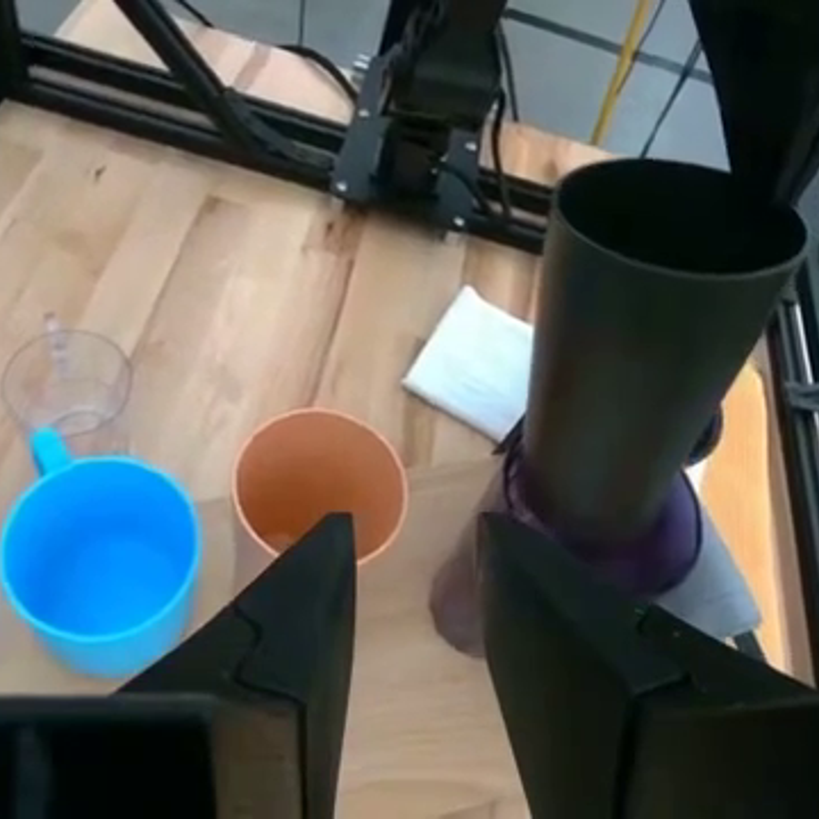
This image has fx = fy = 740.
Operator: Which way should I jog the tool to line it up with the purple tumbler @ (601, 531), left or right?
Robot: Right
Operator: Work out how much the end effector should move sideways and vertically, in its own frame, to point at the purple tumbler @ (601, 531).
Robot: Right: 8.7 cm / down: 9.1 cm
